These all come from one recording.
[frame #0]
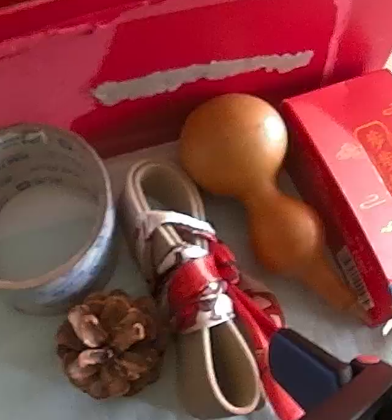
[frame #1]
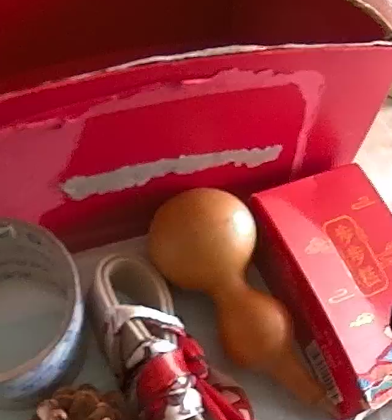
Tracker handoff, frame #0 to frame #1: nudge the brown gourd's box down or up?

Down.

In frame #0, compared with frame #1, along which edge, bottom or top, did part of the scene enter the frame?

Bottom.

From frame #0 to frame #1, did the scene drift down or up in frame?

Down.

